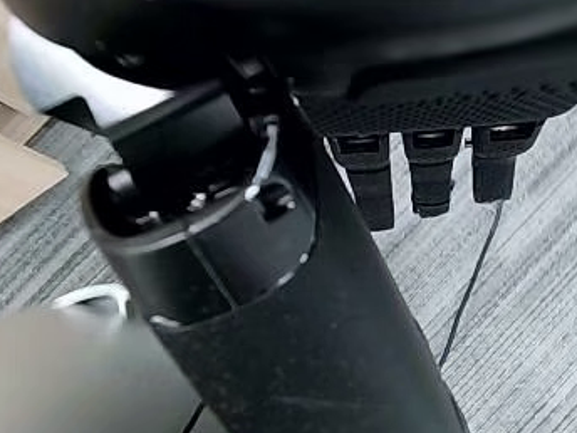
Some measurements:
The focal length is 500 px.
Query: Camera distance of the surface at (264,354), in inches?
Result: 2.7 inches
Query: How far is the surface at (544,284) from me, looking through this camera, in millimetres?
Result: 491 millimetres
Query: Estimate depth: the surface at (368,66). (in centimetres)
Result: 5.6 centimetres
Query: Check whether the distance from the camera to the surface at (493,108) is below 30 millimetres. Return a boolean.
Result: false
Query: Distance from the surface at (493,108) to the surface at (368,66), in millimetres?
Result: 22 millimetres
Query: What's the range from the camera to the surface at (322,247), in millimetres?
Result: 64 millimetres
